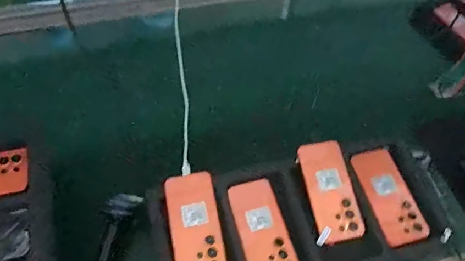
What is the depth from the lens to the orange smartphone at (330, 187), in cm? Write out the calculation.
Edge pixels: (316, 142), (343, 240)
Physical size parallel to the image plane ≈ 18.0 cm
Size in pixels = √((343 − 316)² + (240 − 142)²) = 102 px
Focal length ≈ 390 px
Depth = focal length × physical size ÷ size in pixels = 390 × 18.0 ÷ 102 = 68.8 cm
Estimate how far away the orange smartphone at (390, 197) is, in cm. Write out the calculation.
Edge pixels: (369, 150), (411, 242)
Physical size parallel to the image plane ≈ 18.2 cm
Size in pixels = √((411 − 369)² + (242 − 150)²) = 101 px
Depth = focal length × physical size ÷ size in pixels = 390 × 18.2 ÷ 101 = 70.3 cm
